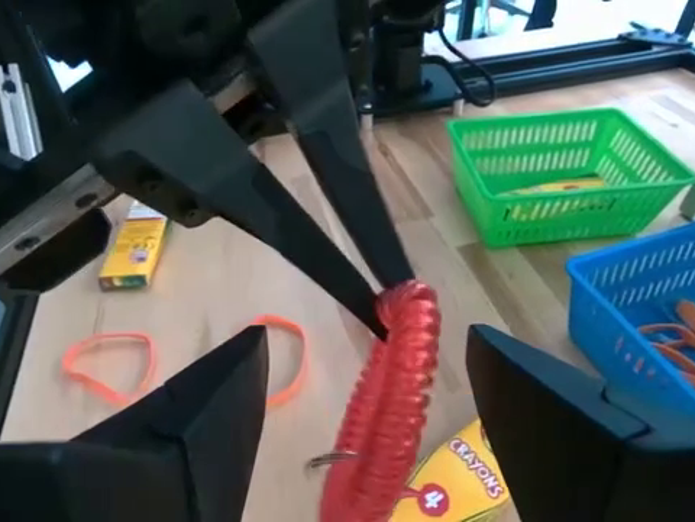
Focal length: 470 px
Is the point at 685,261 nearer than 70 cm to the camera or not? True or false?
True.
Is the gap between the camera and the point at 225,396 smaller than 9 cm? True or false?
True.
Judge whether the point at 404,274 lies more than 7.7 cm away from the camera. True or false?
True.
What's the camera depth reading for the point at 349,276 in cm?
11.2 cm.
